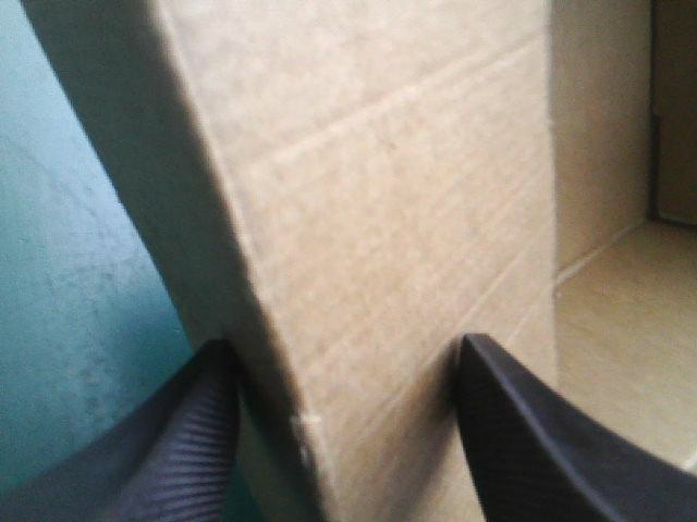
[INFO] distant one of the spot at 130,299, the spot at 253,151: The spot at 130,299
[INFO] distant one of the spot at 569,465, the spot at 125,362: The spot at 125,362
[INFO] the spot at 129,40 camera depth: 76 mm
